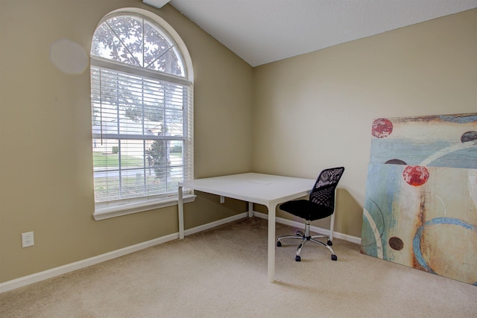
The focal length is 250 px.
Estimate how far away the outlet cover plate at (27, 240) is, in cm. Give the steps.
Opposite edges: (27, 231), (27, 247)
Physical span ≈ 12.1 cm
Span in pixels = 247 − 231 = 16 px
Depth = focal length × physical span ÷ span in pixels = 250 × 12.1 ÷ 16 = 189.1 cm
